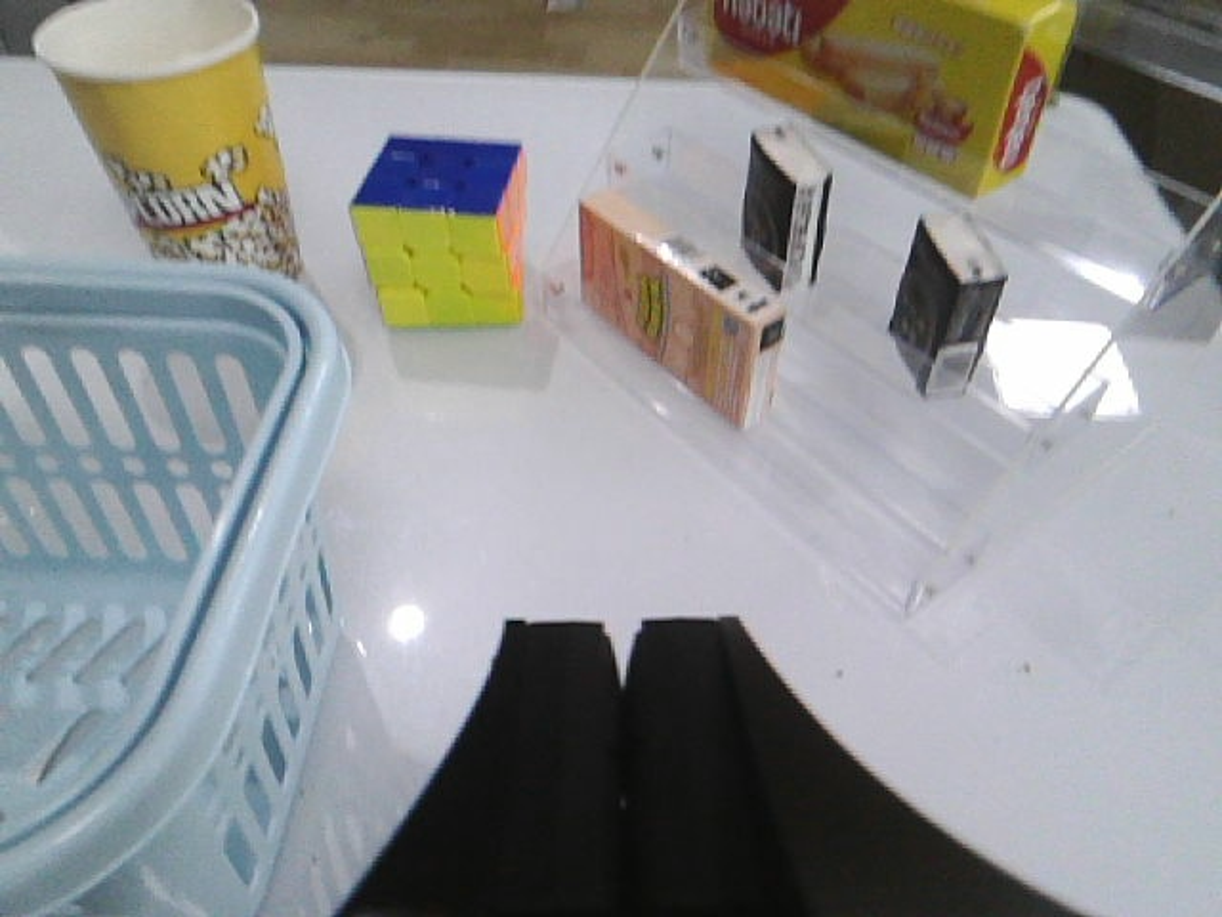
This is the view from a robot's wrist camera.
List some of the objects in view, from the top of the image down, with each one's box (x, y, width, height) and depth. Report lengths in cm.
1. yellow popcorn cup: [32, 0, 270, 277]; 49.8 cm
2. yellow food box: [710, 0, 367, 195]; 42.9 cm
3. blue and yellow cube: [349, 138, 176, 189]; 54.9 cm
4. light blue plastic basket: [0, 260, 349, 657]; 45.5 cm

